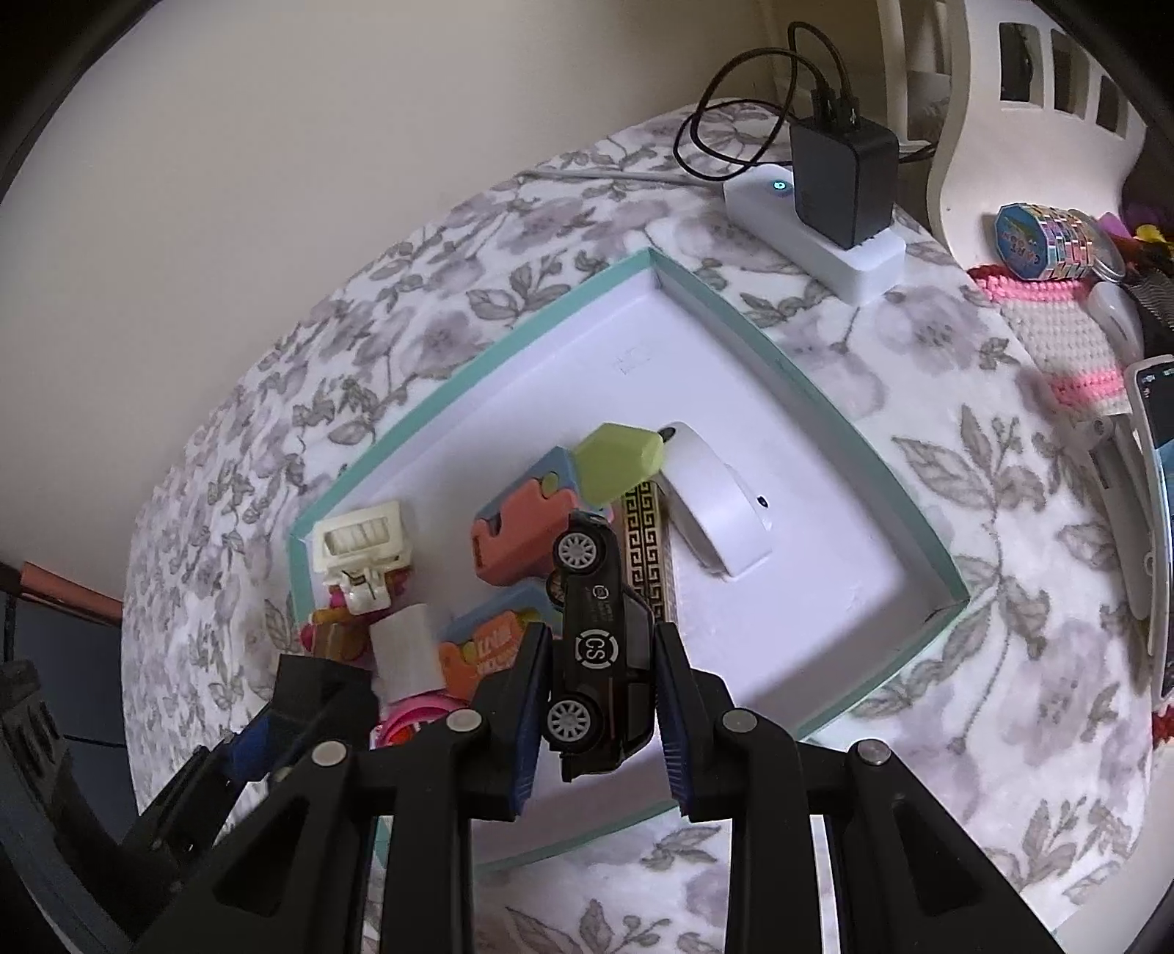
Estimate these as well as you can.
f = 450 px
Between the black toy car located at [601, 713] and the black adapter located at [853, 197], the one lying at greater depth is the black adapter.
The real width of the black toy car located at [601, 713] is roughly 23 millimetres.
